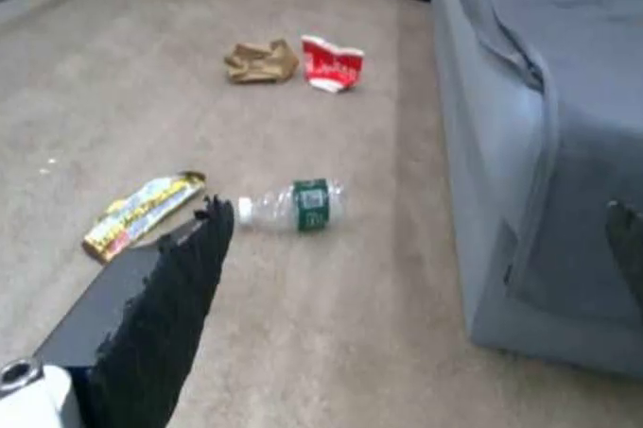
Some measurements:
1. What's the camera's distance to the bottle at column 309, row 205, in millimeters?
780 mm
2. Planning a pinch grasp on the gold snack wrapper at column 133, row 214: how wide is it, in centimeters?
6.2 cm
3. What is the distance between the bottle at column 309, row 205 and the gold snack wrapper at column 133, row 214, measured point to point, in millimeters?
279 mm
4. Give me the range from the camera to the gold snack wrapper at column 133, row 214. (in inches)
28.7 in
